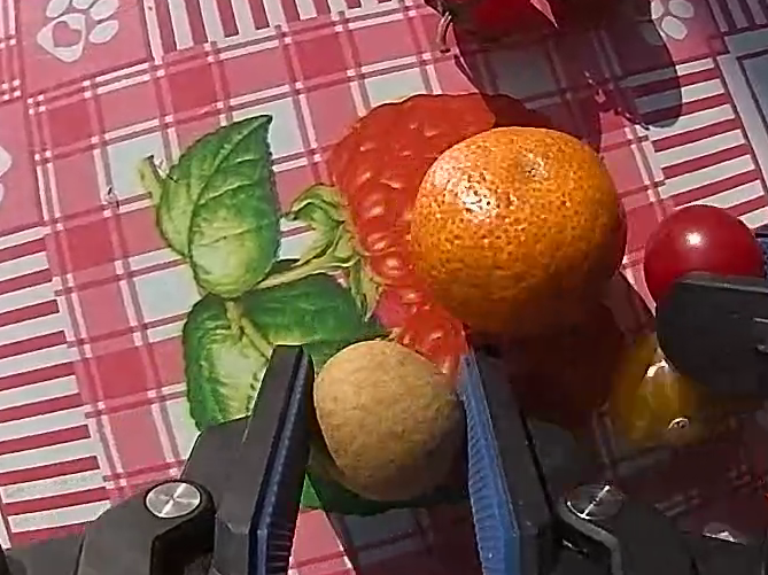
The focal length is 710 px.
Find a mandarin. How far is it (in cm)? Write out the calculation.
Pixel: (516, 215)
Edge pixels: (412, 259), (618, 202)
Span in pixels = √((618 − 412)² + (259 − 202)²) = 214 px
Real span ≈ 3.6 cm
Distance = focal length × real span ÷ span in pixels = 710 × 3.6 ÷ 214 = 11.9 cm
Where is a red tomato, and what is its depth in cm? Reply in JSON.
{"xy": [695, 235], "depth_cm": 12.2}
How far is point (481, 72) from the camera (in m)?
0.15
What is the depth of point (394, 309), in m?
0.13
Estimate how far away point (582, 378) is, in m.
0.13
